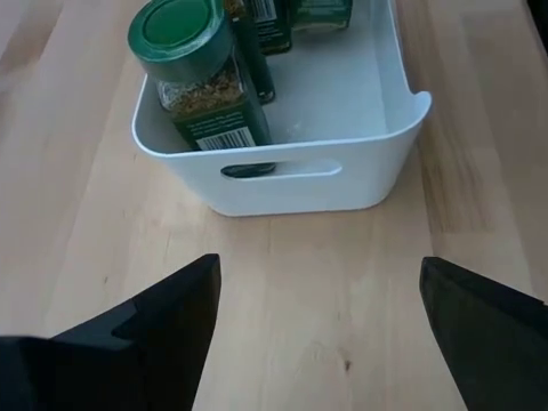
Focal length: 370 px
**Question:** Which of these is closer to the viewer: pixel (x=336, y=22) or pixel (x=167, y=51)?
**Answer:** pixel (x=167, y=51)

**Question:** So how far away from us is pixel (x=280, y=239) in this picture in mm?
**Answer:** 228 millimeters

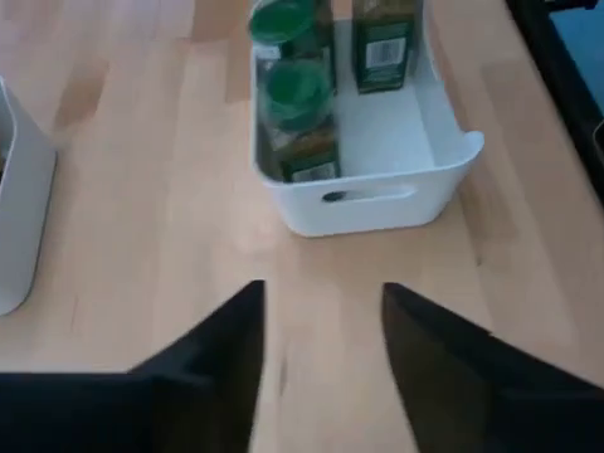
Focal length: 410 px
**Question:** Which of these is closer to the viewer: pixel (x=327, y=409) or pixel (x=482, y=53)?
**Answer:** pixel (x=327, y=409)

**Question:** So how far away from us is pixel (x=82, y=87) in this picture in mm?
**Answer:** 434 millimeters

